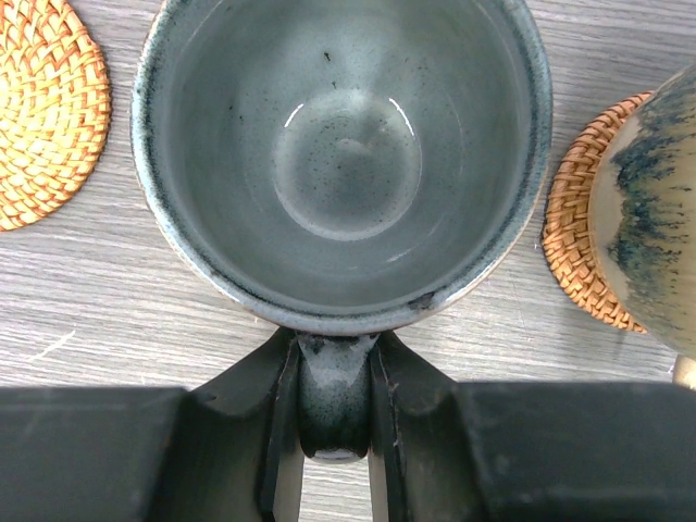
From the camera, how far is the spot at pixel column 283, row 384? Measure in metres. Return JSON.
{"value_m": 0.086}

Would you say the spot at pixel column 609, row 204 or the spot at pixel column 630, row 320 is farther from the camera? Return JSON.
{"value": "spot at pixel column 630, row 320"}

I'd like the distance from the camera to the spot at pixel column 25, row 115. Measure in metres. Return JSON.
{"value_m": 0.165}

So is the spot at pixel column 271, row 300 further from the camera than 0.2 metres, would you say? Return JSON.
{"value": false}

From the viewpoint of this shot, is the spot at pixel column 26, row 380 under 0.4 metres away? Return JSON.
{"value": true}

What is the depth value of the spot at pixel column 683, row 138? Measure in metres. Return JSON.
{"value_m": 0.104}

